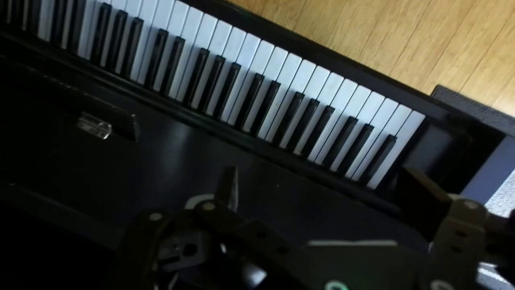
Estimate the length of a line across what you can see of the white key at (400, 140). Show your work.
True size ≈ 14.3 cm
Edge pixels: (368, 187), (419, 113)
Size in the image = √((419 − 368)² + (187 − 113)²) = 90 px
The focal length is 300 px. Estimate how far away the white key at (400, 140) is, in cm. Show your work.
Depth = focal length × true size ÷ size in the image = 300 × 14.3 ÷ 90 = 47.7 cm
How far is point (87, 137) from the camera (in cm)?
39.0
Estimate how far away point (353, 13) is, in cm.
107.6
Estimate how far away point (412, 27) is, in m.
1.05
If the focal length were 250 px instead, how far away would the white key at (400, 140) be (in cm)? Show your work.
Depth = focal length × true size ÷ size in the image = 250 × 14.3 ÷ 90 = 39.7 cm
